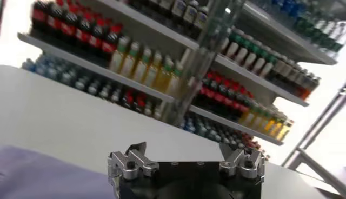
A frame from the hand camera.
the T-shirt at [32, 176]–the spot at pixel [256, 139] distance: 191 centimeters
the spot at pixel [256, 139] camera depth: 182 centimeters
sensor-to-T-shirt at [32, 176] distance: 26 centimeters
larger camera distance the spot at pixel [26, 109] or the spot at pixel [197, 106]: the spot at pixel [197, 106]
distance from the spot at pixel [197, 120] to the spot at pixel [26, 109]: 112 centimeters
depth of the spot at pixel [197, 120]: 137 centimeters
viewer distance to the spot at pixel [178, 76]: 112 centimeters
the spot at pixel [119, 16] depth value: 124 centimeters
